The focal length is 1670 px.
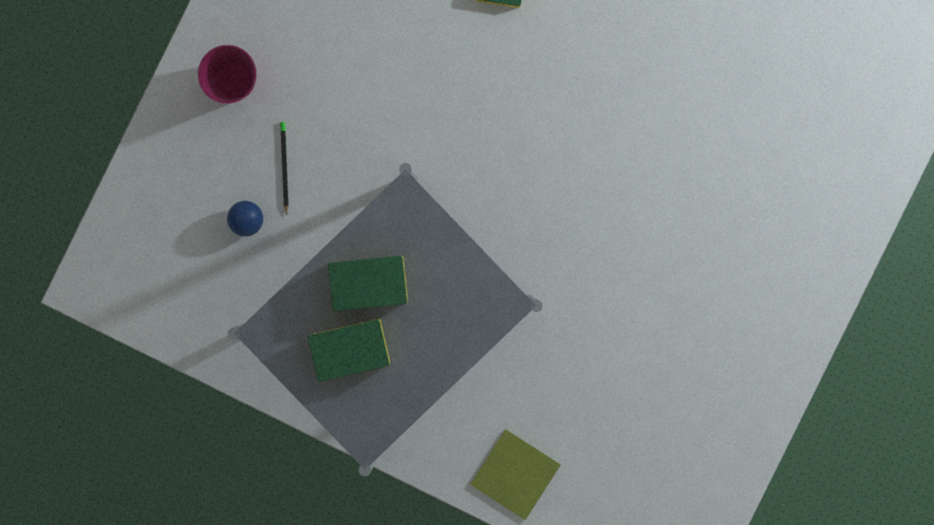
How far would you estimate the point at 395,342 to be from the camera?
235.7 centimetres

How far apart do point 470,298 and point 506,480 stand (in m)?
0.412

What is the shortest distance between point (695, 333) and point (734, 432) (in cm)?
16.8

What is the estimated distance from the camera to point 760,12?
2645 mm

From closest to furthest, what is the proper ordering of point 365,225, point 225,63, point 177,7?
point 365,225 → point 225,63 → point 177,7

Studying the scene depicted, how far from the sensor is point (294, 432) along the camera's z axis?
3491 mm

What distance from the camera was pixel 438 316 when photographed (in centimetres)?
235.7

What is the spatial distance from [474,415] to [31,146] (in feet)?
4.382

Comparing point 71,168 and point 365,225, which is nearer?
point 365,225

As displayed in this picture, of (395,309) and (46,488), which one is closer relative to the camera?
(395,309)

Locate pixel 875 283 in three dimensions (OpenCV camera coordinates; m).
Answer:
(0.851, 0.043, 3.490)

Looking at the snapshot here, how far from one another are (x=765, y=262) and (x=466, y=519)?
1.107m

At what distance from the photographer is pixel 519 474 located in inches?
104.00

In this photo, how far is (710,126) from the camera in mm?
2646

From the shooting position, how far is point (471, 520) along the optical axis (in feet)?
11.457

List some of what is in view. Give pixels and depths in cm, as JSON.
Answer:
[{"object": "cup", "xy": [227, 74], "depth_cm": 264.1}]

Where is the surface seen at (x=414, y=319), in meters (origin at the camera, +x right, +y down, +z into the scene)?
(-0.075, 0.080, 2.357)

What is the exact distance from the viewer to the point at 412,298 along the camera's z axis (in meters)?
2.357
